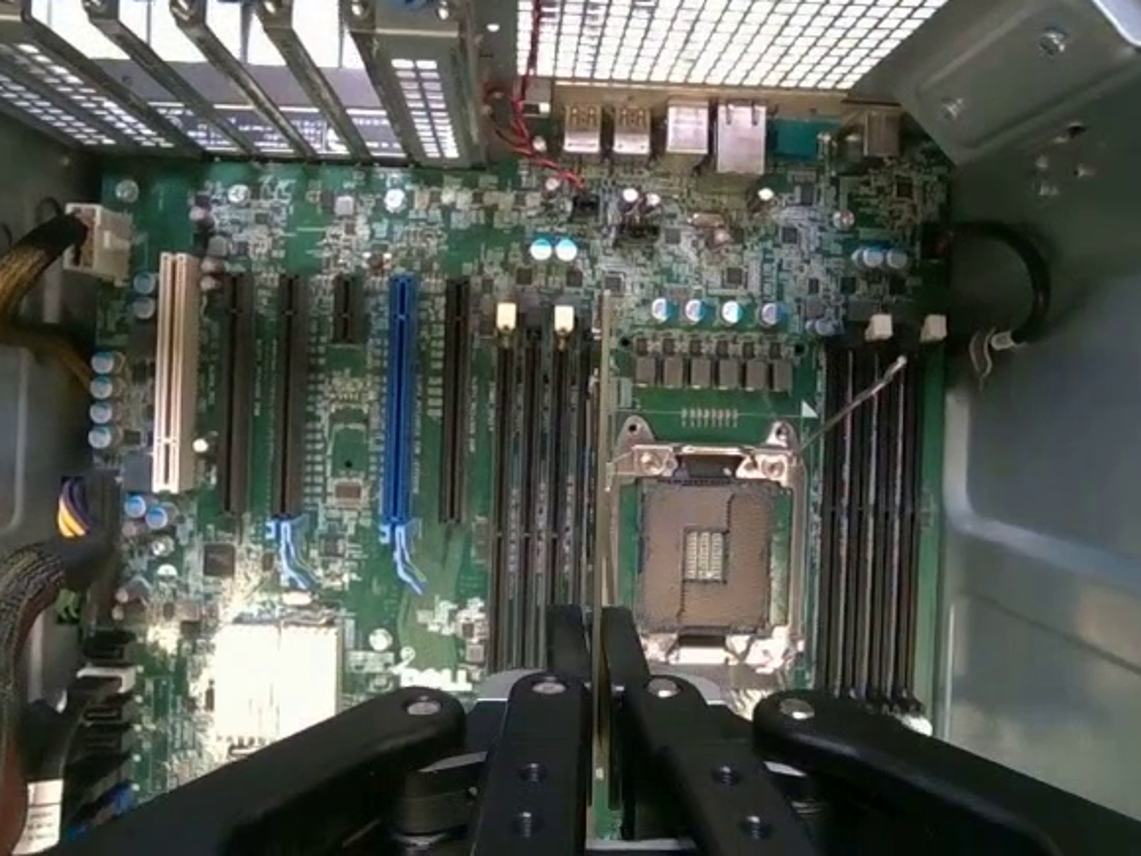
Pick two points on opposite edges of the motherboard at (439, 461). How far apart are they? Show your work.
Real span ≈ 30.8 cm
Edges: (122, 480), (939, 432)
Apparent span = √((939 - 122)² + (480 - 432)²) = 818 px
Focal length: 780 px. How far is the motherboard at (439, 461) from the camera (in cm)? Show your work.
Distance from the camera = focal length · real span / apparent span = 780 · 30.8 / 818 = 29.4 cm
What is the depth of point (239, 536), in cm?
29.0
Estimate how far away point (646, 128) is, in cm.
27.7
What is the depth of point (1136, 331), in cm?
20.8
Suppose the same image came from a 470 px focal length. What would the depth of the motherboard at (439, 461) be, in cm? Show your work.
Distance from the camera = focal length · real span / apparent span = 470 · 30.8 / 818 = 17.7 cm
